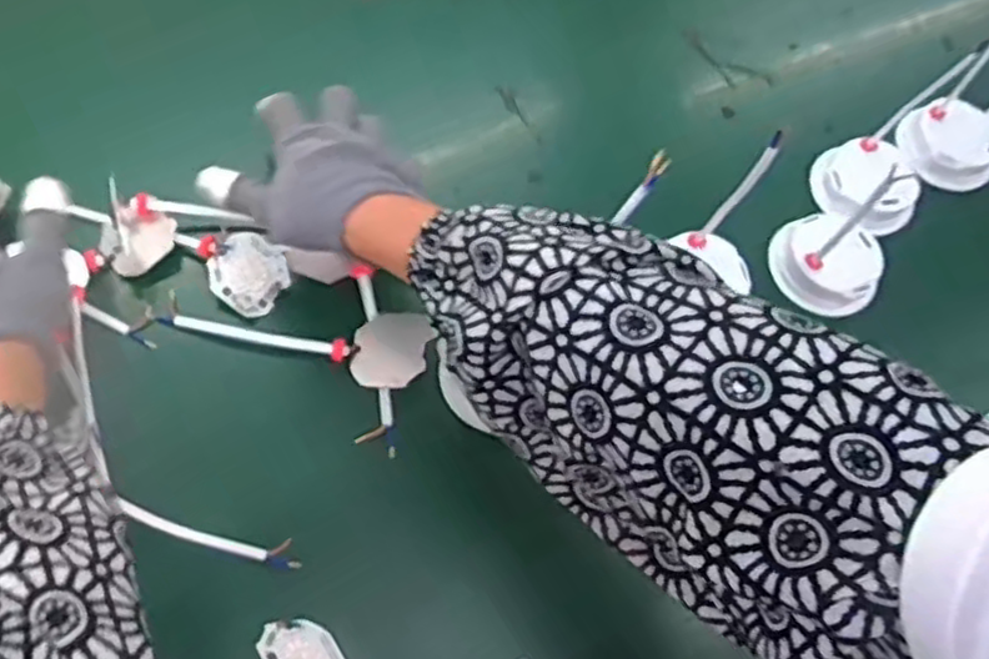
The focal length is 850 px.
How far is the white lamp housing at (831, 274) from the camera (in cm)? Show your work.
Edge pixels: (768, 265), (885, 265)
Actual size ≈ 7.9 cm
Apparent size = 885 - 768 = 117 px
Distance from the camera = focal length · actual size / apparent size = 850 · 7.9 / 117 = 57.4 cm
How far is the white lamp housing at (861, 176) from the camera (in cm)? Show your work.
Edge pixels: (815, 159), (917, 205)
Actual size ≈ 7.9 cm
Apparent size = √((917 - 815)² + (205 - 159)²) = 112 px
Distance from the camera = focal length · actual size / apparent size = 850 · 7.9 / 112 = 60.0 cm
